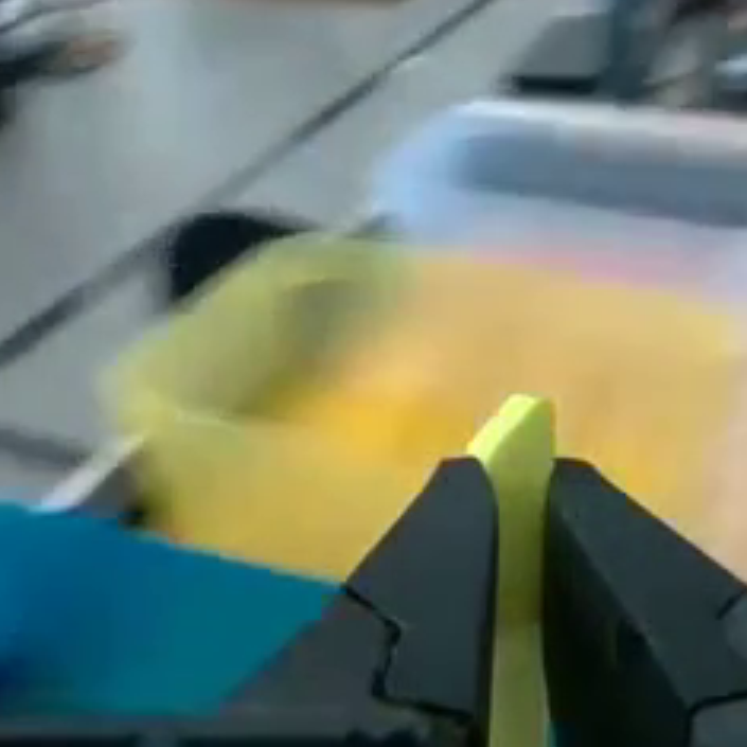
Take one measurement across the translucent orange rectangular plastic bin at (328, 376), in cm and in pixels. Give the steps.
Physical size ≈ 21.9 cm
Opposite edges: (110, 376), (712, 460)
Size in pixels = sqrt((712 - 110)^2 + (460 - 376)^2) = 608 px
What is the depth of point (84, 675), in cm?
29.8
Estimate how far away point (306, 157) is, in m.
3.039
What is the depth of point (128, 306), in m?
2.298
